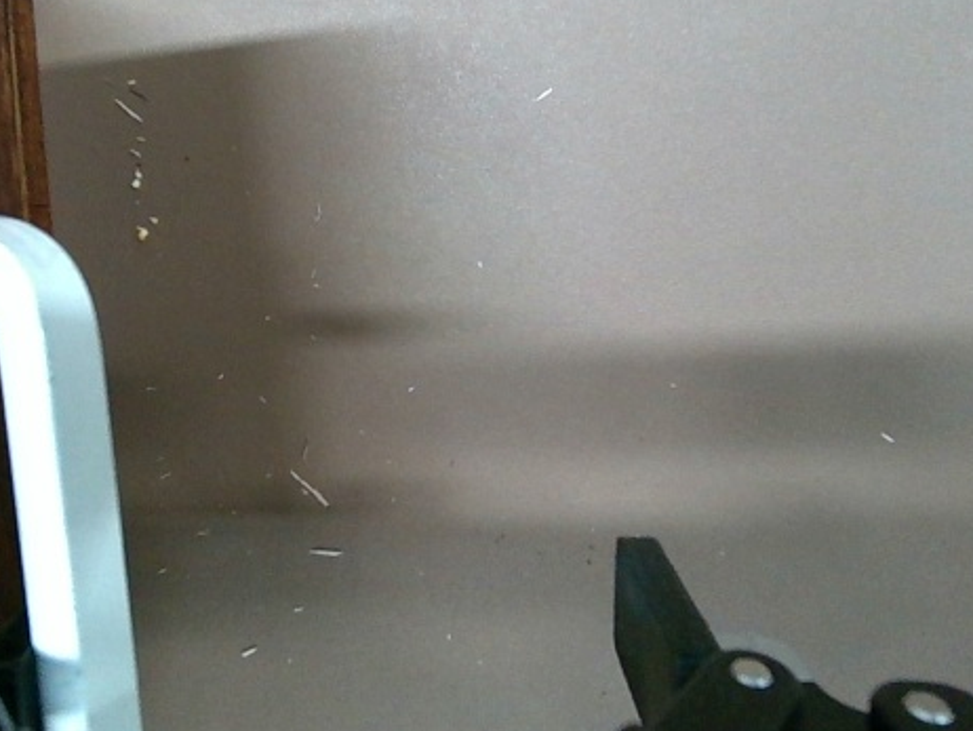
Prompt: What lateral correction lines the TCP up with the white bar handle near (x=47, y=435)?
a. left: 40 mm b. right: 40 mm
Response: a

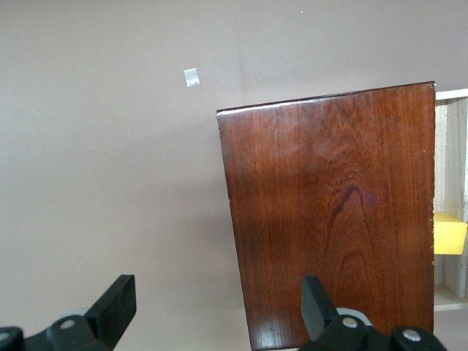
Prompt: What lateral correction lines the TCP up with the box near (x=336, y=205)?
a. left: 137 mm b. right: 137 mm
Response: b

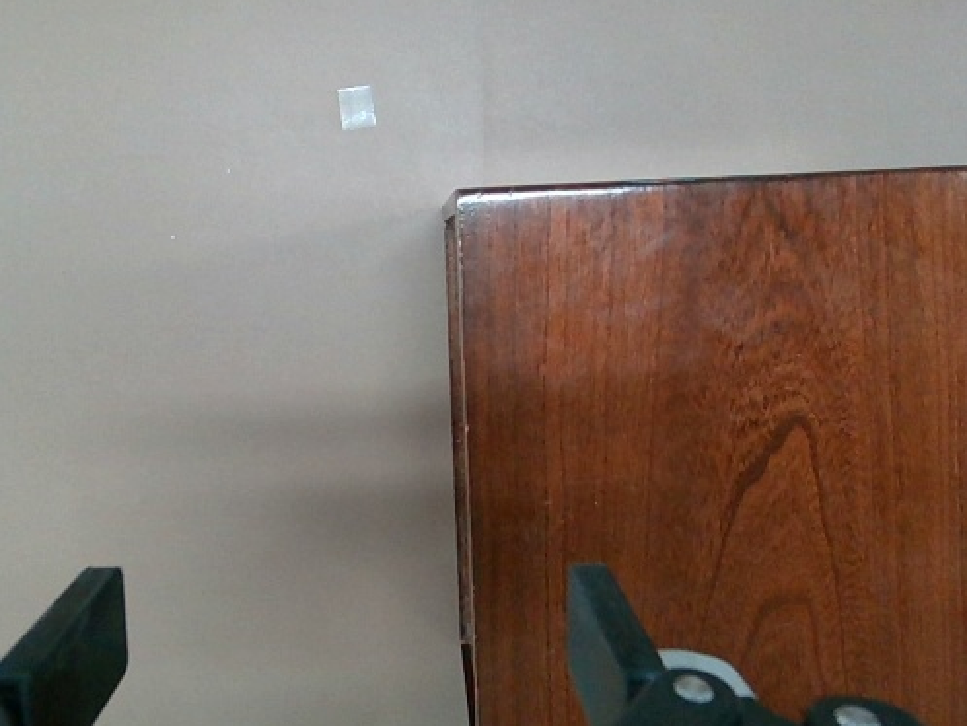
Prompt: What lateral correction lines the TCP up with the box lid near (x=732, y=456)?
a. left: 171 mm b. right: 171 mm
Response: b

